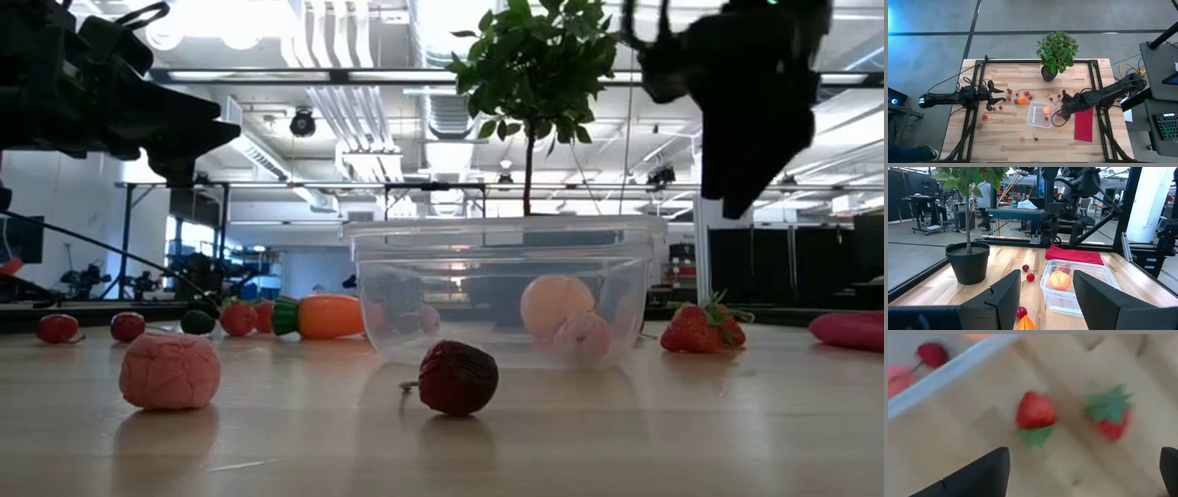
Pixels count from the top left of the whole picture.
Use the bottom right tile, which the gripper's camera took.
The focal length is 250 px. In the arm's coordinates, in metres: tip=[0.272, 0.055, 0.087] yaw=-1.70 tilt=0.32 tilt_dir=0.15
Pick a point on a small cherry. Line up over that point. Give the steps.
Small cherry: pixel (932, 352)
Where the gripper would land: (1092, 432)
Offset right in the picture ≈ -0.126 m
Offset up in the picture ≈ 0.062 m
Picture right, in the arm's axes = (cos(yaw), sin(yaw)) = (cos(-1.70), sin(-1.70)) = (-0.129, -0.992)
Picture up, in the arm's axes = (-sin(yaw), cos(yaw)) = (0.992, -0.129)
Move = offset right × picture right + offset up × picture up = -0.126 × (-0.129, -0.992) + 0.062 × (0.992, -0.129) = (0.078, 0.117) m
Target = tip + move = (0.272, 0.055) + (0.078, 0.117) = (0.350, 0.172) m
Length of the move = √(0.078² + 0.117²) = 0.141 m
Lined up to begin with (within 0.02 m)? 0.141 ≥ 0.02, so no
